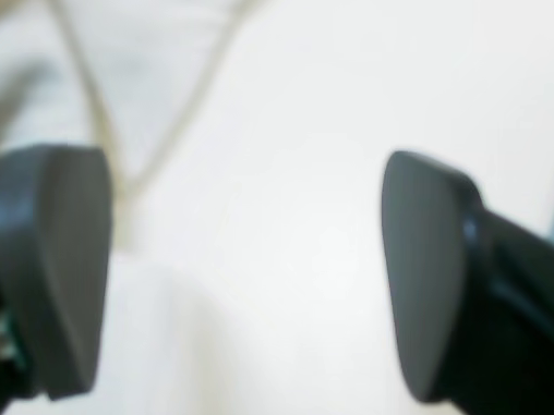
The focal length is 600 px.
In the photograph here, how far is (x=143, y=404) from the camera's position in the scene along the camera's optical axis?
0.180 meters

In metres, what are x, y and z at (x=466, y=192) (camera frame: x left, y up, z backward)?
(-0.027, 0.002, -0.087)

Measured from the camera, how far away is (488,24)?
19.8 cm

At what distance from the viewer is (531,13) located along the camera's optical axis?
20.3 cm

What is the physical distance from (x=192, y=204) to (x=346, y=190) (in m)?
0.050

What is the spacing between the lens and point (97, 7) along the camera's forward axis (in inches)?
6.01

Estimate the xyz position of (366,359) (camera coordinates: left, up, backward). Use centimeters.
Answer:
(-3.1, -5.3, -20.6)

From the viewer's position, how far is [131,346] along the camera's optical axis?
0.175 metres

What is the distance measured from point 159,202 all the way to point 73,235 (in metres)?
0.080

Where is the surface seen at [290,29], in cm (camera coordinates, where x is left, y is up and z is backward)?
(-0.3, 5.1, -17.5)

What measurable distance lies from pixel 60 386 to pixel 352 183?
123 millimetres

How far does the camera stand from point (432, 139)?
19.9cm

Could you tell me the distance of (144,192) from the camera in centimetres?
16.8

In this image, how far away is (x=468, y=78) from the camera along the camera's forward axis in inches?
7.83

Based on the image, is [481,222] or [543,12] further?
[543,12]

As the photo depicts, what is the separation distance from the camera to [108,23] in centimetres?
15.4

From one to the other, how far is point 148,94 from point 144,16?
0.065 ft

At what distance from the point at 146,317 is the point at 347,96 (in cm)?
9.0

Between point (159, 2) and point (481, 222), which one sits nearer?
point (481, 222)

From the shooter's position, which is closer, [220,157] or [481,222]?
[481,222]
